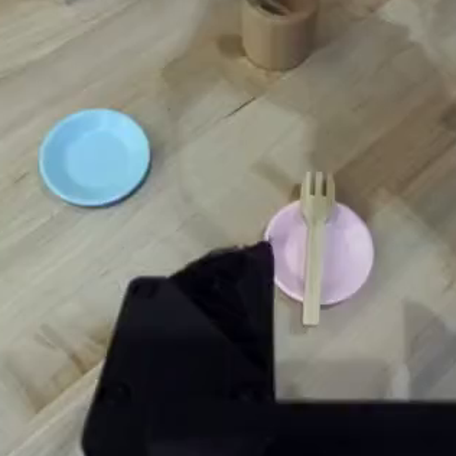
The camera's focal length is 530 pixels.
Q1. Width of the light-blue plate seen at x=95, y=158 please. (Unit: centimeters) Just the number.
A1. 8.0

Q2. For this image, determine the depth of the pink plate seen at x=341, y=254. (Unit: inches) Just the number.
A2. 14.9

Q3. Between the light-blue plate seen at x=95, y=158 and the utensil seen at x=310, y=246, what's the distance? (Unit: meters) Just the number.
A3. 0.173

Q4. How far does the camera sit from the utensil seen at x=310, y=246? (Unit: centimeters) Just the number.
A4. 37.6

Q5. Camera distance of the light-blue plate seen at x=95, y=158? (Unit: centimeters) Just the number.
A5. 39.3

